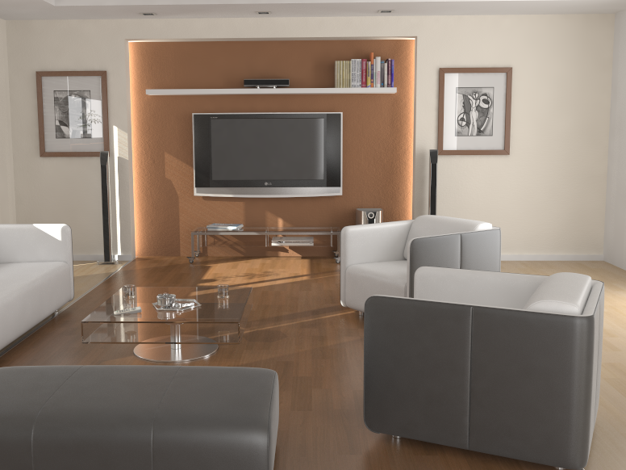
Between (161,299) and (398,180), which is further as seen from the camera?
(398,180)

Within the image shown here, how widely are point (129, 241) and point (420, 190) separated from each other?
3.13 m

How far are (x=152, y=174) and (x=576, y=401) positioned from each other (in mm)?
5794

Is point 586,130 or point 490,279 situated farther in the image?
point 586,130

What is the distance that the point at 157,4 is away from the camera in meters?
6.44

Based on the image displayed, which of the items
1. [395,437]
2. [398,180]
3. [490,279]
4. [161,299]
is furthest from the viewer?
[398,180]

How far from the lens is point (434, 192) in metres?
7.27

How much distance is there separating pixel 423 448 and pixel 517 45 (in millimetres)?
5289

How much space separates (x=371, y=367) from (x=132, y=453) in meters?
1.08

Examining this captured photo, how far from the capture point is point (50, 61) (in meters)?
7.29

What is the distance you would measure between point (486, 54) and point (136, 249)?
4242 mm

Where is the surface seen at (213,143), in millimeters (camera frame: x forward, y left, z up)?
(7579, 1063, 977)

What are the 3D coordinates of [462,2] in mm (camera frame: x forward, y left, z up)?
(6532, -1363, 2115)

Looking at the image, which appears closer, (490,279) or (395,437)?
(395,437)

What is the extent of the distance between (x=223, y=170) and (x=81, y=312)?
2693 millimetres

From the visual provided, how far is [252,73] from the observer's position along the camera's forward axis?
756cm

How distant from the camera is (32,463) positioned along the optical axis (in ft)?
8.42

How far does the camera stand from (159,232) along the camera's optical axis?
25.6 ft

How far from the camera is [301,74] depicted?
24.8 feet

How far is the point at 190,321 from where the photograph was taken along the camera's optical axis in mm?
4014

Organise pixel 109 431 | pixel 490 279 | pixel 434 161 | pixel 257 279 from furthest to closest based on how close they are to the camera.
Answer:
pixel 434 161, pixel 257 279, pixel 490 279, pixel 109 431

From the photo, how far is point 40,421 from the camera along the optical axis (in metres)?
2.58

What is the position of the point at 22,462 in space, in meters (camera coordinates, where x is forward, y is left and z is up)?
(2.57, 1.05, -0.82)
